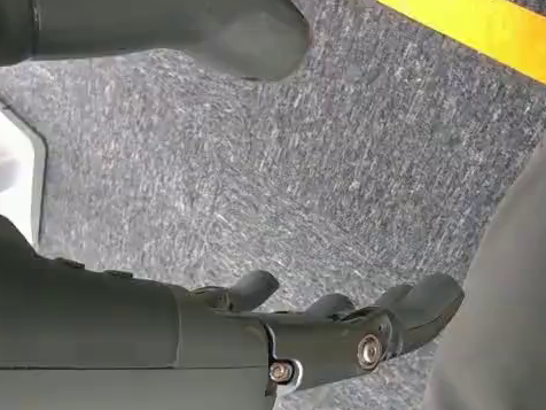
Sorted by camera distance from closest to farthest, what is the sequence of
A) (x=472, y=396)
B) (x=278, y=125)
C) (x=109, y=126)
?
(x=472, y=396) < (x=278, y=125) < (x=109, y=126)

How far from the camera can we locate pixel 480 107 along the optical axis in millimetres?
589

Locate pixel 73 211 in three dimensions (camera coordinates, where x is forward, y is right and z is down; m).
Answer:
(1.253, -0.477, 0.019)

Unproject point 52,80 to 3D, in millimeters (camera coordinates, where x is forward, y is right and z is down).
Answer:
(1150, -477, -268)

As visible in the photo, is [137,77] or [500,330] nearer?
[500,330]

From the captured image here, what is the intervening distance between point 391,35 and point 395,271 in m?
0.33

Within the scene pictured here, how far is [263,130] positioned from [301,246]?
0.653 ft

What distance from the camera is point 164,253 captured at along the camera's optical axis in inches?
42.27

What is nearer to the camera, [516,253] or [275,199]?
[516,253]

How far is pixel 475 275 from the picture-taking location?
334 mm

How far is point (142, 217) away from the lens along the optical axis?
1083 mm

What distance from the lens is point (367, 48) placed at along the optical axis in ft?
2.18

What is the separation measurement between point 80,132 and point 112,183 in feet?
0.44

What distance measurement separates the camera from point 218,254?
3.165ft

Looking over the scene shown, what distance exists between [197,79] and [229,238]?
28.4 centimetres

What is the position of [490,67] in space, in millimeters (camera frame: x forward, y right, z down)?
(570, 256, -162)

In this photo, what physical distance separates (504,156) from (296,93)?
1.040 ft

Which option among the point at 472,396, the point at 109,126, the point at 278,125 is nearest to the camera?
the point at 472,396

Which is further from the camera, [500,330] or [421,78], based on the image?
[421,78]

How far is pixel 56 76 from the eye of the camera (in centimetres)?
113.2

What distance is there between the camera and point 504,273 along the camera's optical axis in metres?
0.31

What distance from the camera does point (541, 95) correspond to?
0.54 meters

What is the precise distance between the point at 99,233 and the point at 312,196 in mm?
635
